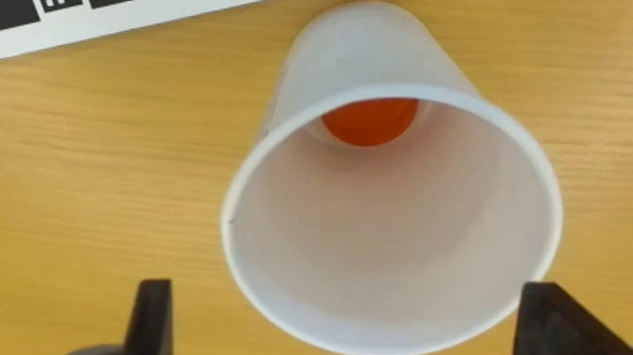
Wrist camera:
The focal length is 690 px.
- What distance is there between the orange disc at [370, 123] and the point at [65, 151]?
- Roughly 13.3 cm in a straight line.
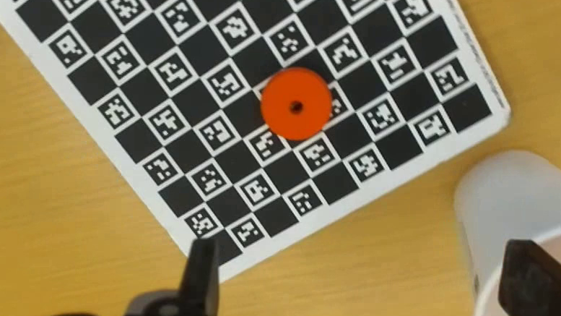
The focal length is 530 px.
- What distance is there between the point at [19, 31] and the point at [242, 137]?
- Roughly 12.8 cm in a straight line.
